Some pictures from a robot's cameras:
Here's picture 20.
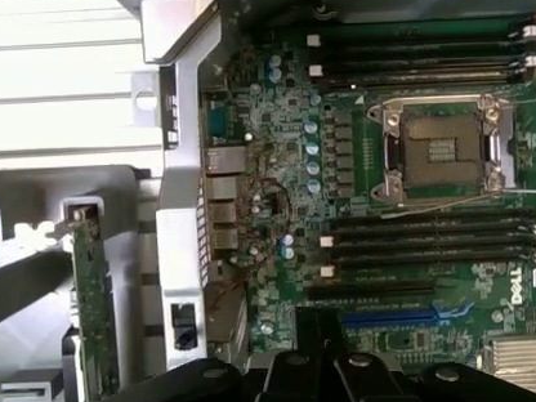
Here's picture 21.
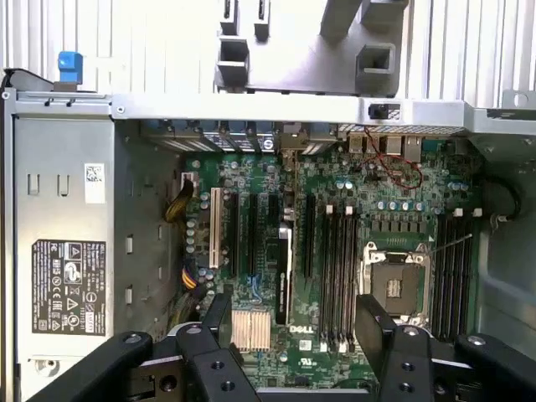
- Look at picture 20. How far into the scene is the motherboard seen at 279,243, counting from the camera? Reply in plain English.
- Close to 355 mm.
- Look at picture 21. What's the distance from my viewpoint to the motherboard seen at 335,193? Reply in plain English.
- Roughly 354 mm.
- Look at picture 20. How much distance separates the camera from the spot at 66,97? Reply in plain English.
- It's about 370 mm away.
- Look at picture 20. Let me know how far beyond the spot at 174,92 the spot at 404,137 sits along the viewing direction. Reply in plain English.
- About 126 mm.
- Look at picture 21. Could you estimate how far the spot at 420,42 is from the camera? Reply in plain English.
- 364 mm, roughly.
